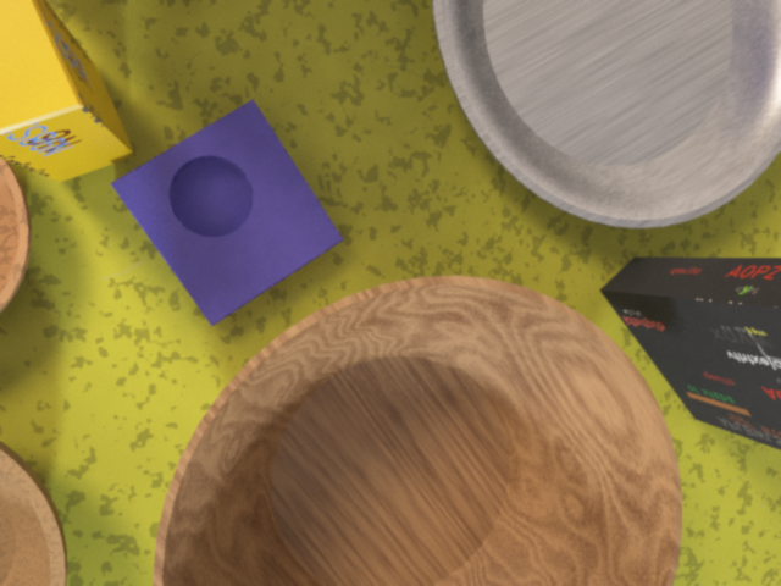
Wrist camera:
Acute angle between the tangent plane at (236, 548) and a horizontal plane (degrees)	60
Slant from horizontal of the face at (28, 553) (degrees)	40
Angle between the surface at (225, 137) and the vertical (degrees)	90
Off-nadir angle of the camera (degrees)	14
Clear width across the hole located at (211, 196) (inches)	1.1
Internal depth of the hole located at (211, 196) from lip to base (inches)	0.3
